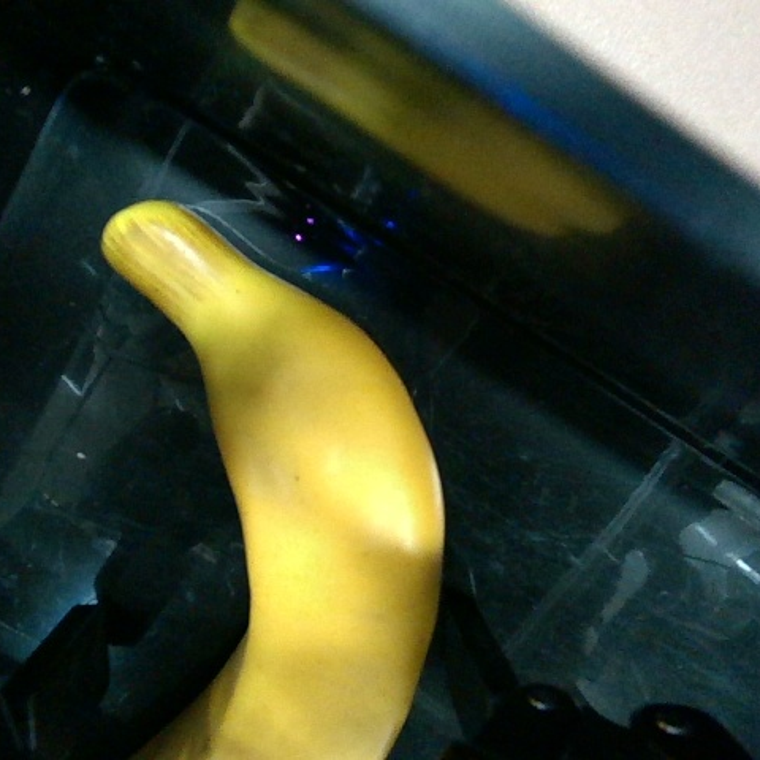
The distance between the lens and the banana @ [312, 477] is 0.10 m.
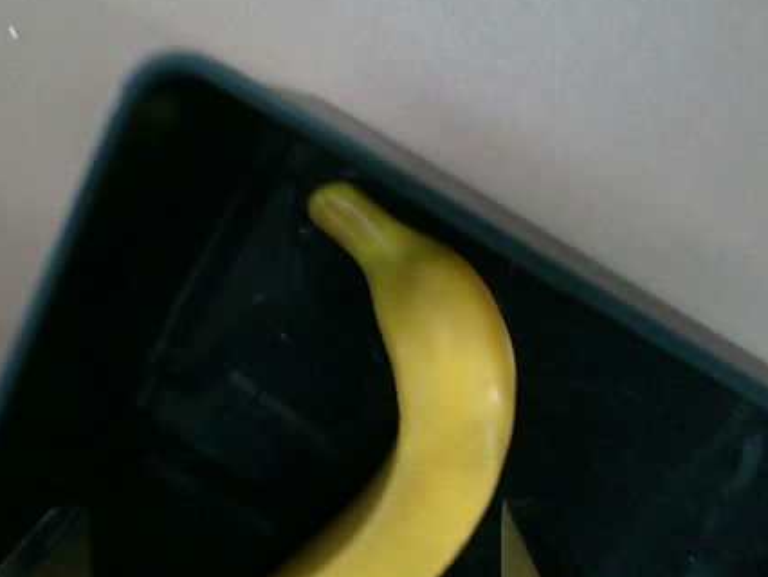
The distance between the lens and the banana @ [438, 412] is 0.21 m.
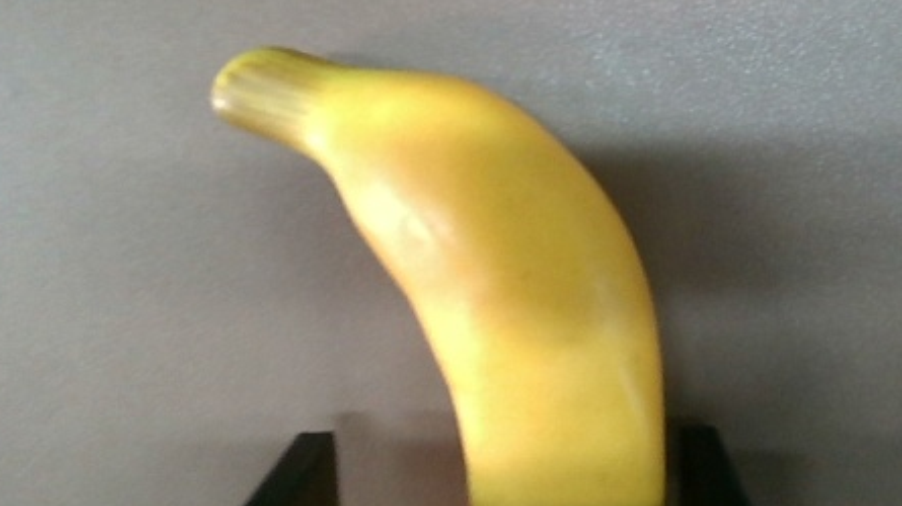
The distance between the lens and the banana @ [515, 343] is 0.12 m.
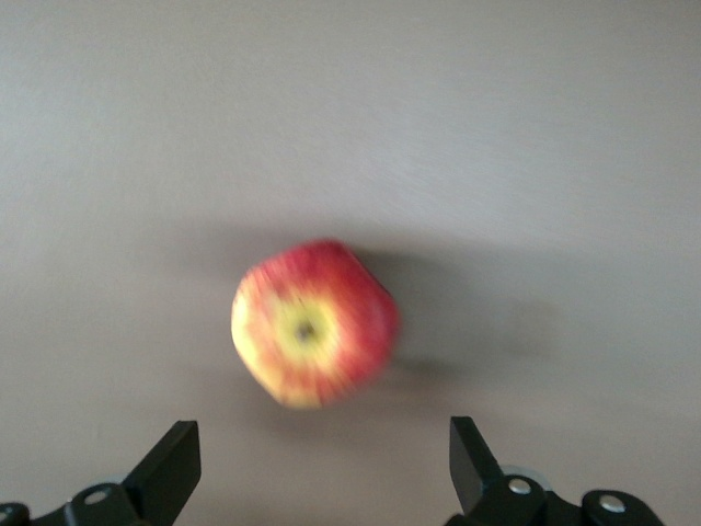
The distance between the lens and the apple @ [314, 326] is 0.16 m.
